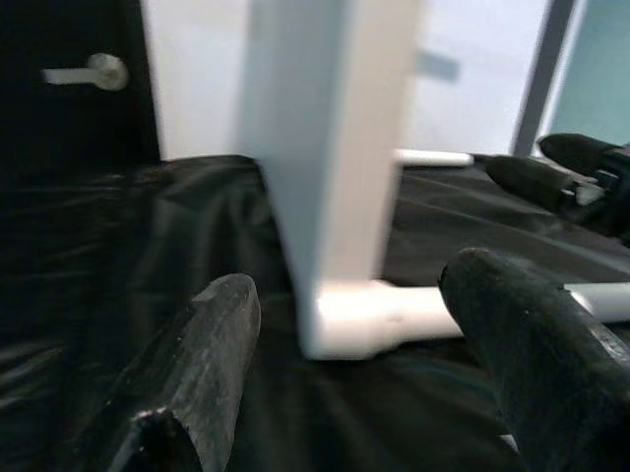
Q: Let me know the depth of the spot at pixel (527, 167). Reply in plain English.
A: Somewhere near 277 millimetres.
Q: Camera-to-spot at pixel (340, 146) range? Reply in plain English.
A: Roughly 209 millimetres from the viewpoint.
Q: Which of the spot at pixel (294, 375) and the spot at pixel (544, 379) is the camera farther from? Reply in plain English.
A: The spot at pixel (294, 375) is further away.
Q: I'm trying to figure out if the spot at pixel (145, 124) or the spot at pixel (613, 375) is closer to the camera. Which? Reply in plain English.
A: I'd say the spot at pixel (613, 375).
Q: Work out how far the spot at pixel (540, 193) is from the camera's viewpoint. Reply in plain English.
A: I'd estimate 266 millimetres.
